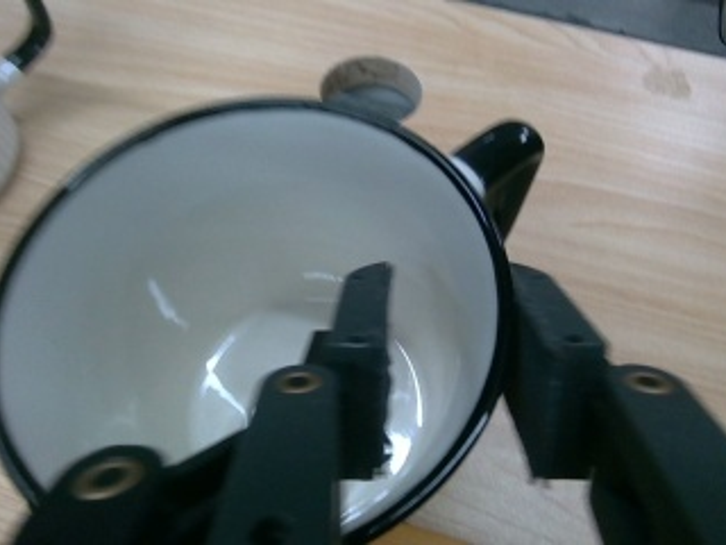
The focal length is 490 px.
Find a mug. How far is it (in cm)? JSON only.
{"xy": [193, 244], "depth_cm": 14.2}
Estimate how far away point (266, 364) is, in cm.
16.3
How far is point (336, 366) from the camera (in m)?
0.08
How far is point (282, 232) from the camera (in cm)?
15.2
